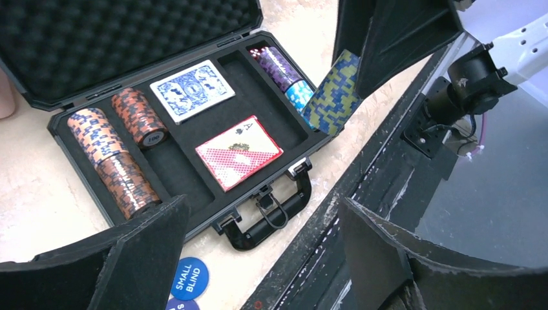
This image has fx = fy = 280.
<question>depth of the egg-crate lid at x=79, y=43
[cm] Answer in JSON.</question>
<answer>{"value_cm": 33.0}</answer>
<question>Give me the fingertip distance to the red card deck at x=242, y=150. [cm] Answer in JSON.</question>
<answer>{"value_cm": 21.0}</answer>
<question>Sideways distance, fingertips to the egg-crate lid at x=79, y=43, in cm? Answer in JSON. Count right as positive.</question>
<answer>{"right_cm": -23.0}</answer>
